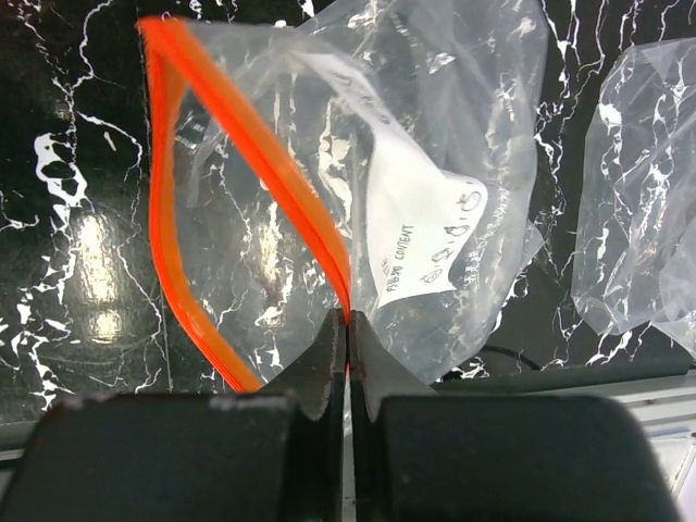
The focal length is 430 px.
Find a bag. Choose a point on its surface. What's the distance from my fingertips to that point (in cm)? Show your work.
Where the fingertips would meet: at (347, 321), depth ~ 14.9 cm
Bag: at (634, 272), depth ~ 37.8 cm
Ahead = object depth - fingertip depth = 37.8 - 14.9 = 22.9 cm
Right of the fingertips ~ 25.5 cm
Down from the fingertips ~ -1.3 cm
Total distance = sqrt(ahead**2 + right**2 + down**2) = sqrt(22.9**2 + 25.5**2 + (-1.3)**2) = 34.3 cm
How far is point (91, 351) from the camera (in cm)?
29.7
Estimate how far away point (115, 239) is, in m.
0.275
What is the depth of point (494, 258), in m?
0.349
